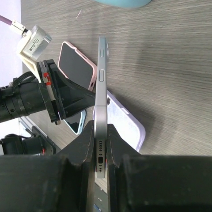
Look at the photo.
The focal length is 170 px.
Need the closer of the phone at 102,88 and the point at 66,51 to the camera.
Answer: the phone at 102,88
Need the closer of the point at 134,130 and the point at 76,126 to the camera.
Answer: the point at 134,130
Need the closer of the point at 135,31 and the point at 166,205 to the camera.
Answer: the point at 166,205
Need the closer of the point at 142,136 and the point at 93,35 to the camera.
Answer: the point at 142,136
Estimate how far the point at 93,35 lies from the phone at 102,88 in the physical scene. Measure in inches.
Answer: ~10.5 inches
